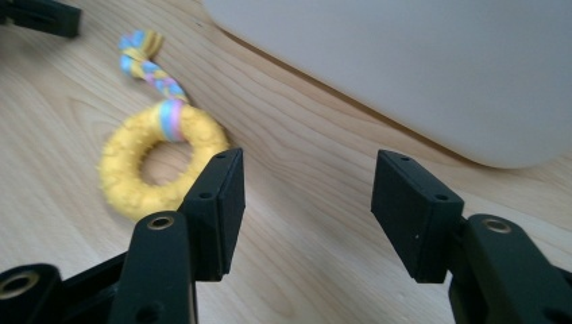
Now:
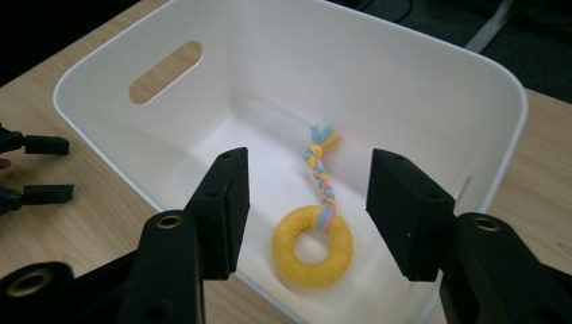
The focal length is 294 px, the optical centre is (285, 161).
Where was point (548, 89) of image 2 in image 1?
out of view
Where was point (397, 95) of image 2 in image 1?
out of view
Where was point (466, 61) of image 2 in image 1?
out of view
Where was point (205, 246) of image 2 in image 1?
on the gripper
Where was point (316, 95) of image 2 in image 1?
out of view
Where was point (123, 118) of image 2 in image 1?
out of view
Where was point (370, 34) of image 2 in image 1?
out of view
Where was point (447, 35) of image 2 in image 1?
out of view
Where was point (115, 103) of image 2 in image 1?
out of view
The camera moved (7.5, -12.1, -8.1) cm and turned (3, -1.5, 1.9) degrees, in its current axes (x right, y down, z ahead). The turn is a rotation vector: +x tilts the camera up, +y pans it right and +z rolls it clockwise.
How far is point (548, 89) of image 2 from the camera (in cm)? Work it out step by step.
Match in image 1: out of view, so can't triangulate
Depth ≈ 110.5 cm
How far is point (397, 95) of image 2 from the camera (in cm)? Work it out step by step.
Match in image 1: out of view, so can't triangulate
Depth ≈ 23.2 cm
